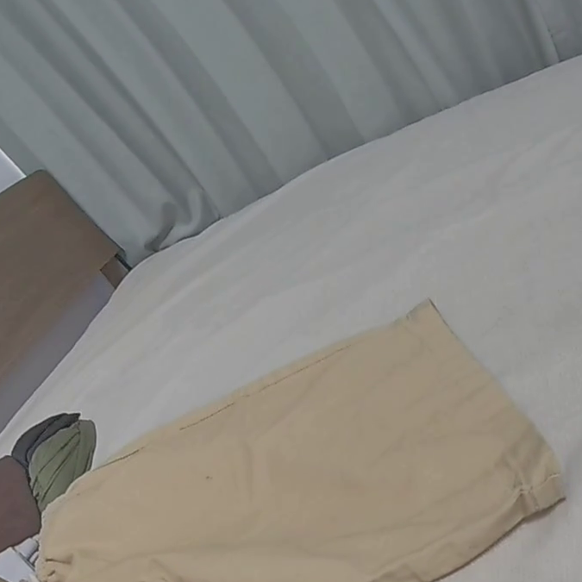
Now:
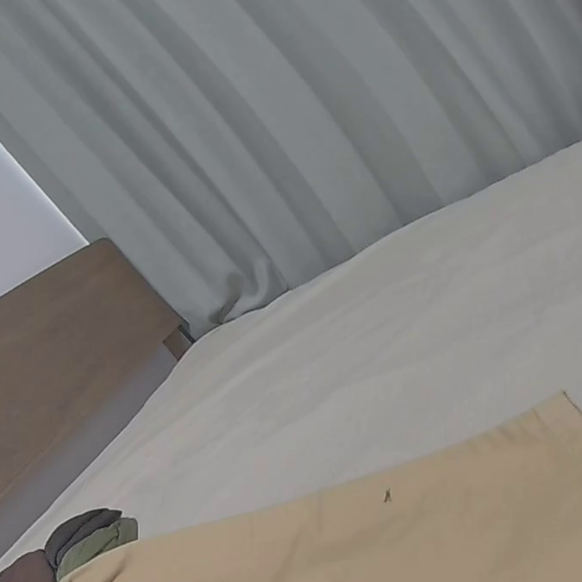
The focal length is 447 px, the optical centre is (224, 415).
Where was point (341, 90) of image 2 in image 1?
[273, 32]
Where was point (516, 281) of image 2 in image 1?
[411, 211]
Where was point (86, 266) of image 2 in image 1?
[24, 199]
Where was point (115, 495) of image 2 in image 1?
[71, 402]
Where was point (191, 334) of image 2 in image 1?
[128, 262]
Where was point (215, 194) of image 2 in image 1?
[151, 127]
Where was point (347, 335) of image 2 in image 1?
[271, 257]
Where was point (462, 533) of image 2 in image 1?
[346, 386]
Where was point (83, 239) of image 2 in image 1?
[20, 172]
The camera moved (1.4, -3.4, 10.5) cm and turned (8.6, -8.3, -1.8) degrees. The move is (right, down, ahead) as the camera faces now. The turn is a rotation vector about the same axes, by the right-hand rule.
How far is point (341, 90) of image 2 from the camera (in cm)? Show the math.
In image 1: (273, 32)
Lens distortion: too large to triangulate
Depth ≈ 84.8 cm
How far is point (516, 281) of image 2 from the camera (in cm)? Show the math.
In image 1: (411, 211)
Lens distortion: too large to triangulate
Depth ≈ 42.5 cm
